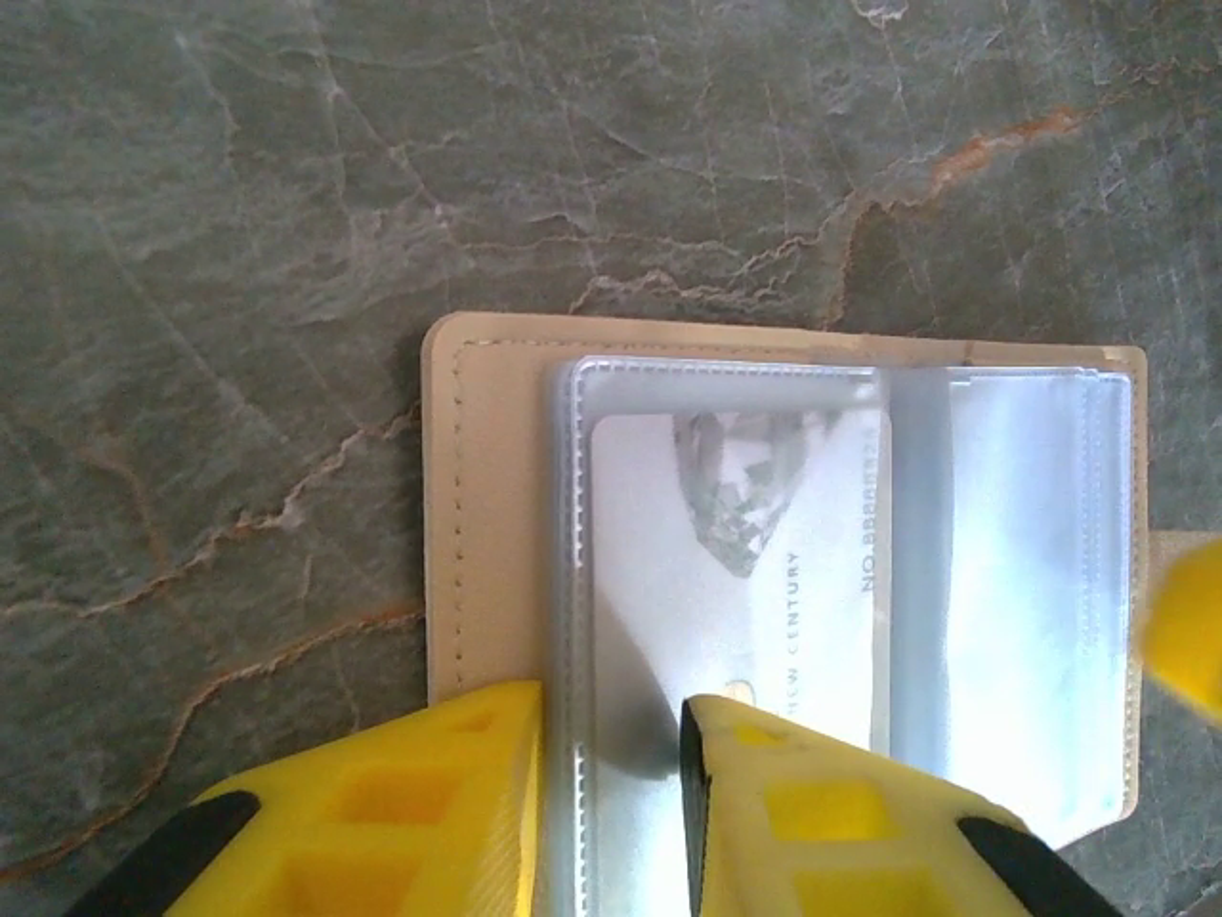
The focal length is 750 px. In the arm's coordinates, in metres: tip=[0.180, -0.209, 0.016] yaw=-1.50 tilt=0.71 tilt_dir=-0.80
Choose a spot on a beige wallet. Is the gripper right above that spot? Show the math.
Beige wallet: at (489, 362)
Where the gripper would land: (611, 738)
Offset right in the picture ≈ -0.013 m
Offset up in the picture ≈ 0.047 m
Picture right, in the arm's axes = (cos(yaw), sin(yaw)) = (cos(-1.50), sin(-1.50)) = (0.071, -0.997)
Picture up, in the arm's axes = (-sin(yaw), cos(yaw)) = (0.997, 0.071)
Move = offset right · picture right + offset up · picture up = -0.013 · (0.071, -0.997) + 0.047 · (0.997, 0.071) = (0.046, 0.016) m
New position = tip + move = (0.180, -0.209) + (0.046, 0.016) = (0.226, -0.193) m
Distance to move = √(0.046² + 0.016²) = 0.049 m
Lined up (within 0.02 m)? 0.049 ≥ 0.02, so no
